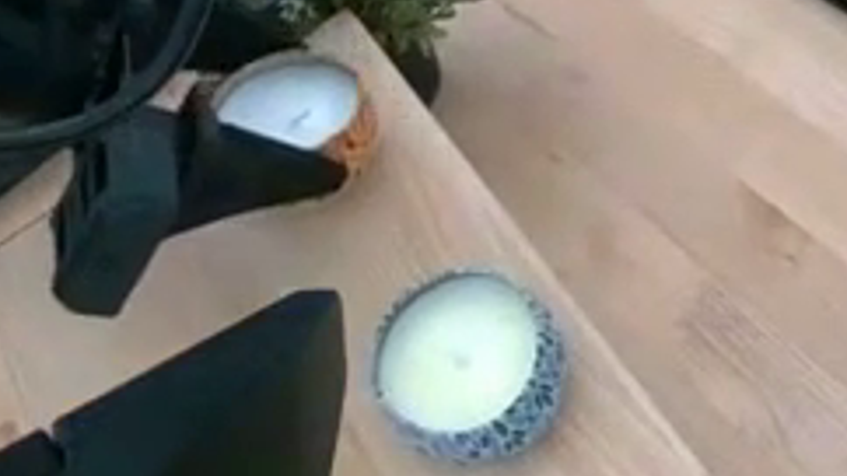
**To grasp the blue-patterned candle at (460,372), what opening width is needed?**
64 mm

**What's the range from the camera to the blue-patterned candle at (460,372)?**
364 mm

